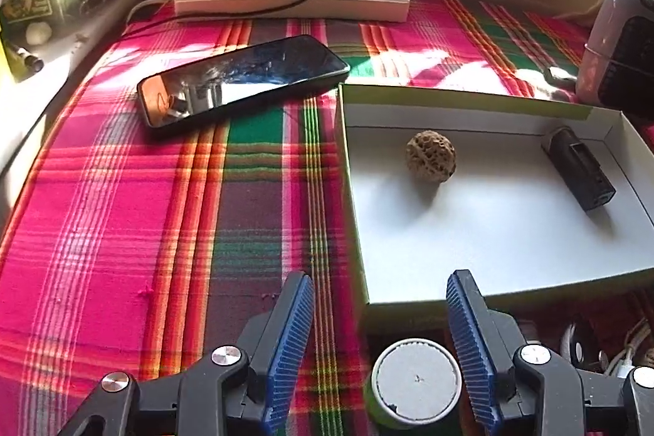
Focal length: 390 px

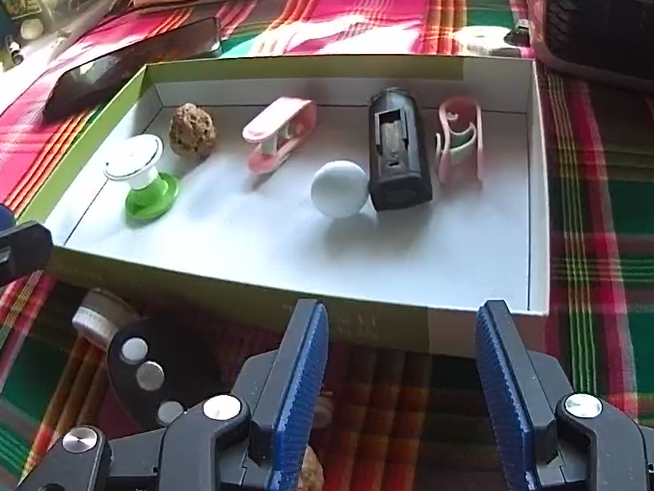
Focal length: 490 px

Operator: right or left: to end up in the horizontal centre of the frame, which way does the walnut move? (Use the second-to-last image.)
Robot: left
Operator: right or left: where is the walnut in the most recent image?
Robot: left
